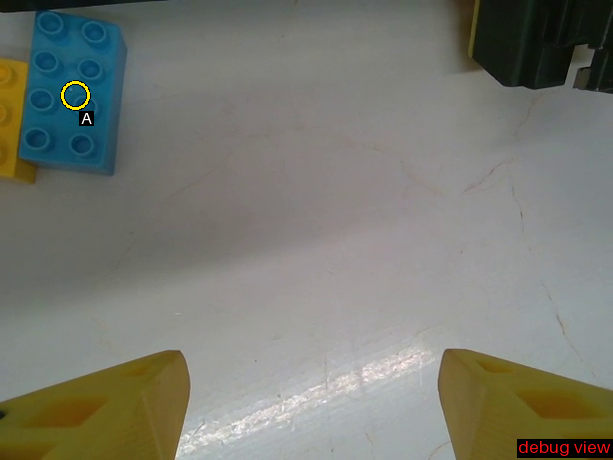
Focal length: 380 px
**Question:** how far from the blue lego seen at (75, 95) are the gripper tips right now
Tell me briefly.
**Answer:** 14.9 cm, roughly.

